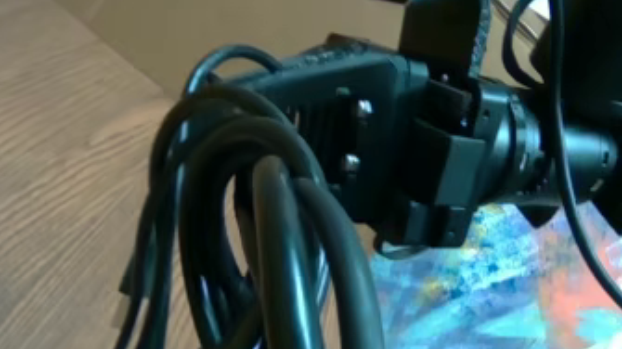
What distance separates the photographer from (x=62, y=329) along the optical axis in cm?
52.8

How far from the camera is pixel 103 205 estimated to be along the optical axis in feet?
2.237

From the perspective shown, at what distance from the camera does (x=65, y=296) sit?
0.557 meters

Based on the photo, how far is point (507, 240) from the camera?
1008 mm

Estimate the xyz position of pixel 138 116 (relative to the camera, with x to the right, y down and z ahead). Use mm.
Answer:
(-242, -82, 869)

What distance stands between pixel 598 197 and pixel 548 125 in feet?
0.189

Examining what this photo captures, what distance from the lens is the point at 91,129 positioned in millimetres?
772

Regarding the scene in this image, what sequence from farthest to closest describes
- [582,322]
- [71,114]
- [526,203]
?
[582,322]
[71,114]
[526,203]

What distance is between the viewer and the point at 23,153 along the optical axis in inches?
25.86

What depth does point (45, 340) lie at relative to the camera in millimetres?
509

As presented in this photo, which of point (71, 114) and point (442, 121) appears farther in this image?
point (71, 114)

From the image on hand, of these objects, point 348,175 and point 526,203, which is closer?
point 348,175

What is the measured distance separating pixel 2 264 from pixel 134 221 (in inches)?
6.80

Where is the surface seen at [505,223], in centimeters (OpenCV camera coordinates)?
(32.9, 8.3, 100.0)

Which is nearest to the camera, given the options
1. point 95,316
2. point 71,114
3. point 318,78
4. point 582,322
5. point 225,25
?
point 318,78

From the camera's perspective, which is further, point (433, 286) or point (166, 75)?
point (433, 286)

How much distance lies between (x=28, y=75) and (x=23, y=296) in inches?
13.59

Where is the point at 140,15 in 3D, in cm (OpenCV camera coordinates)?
(-25.7, -24.0, 93.6)

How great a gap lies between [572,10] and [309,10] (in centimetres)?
66.6

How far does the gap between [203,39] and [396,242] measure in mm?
766

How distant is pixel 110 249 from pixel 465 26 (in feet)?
1.643

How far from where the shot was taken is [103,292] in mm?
589

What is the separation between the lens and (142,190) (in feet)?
2.458
